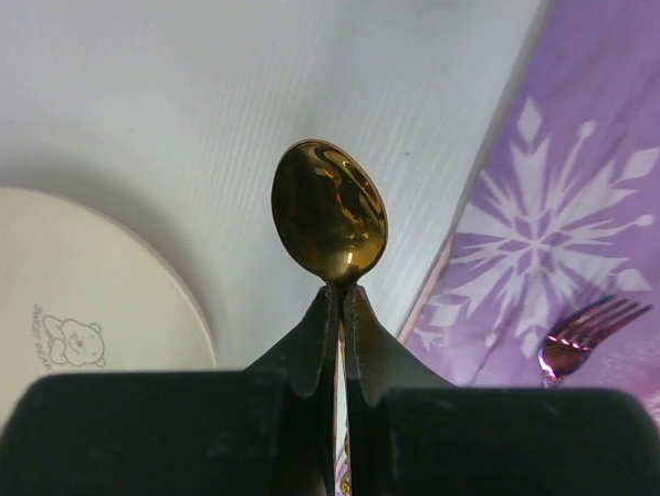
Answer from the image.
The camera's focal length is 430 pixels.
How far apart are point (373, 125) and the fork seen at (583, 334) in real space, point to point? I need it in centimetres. 15.5 cm.
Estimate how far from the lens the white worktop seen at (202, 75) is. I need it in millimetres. 203 mm.
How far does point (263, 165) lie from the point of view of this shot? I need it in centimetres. 21.4 cm.
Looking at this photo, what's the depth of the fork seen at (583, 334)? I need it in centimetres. 22.4 cm.
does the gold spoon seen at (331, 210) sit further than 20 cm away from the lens Nope.
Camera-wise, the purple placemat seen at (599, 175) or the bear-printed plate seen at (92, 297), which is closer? The purple placemat.
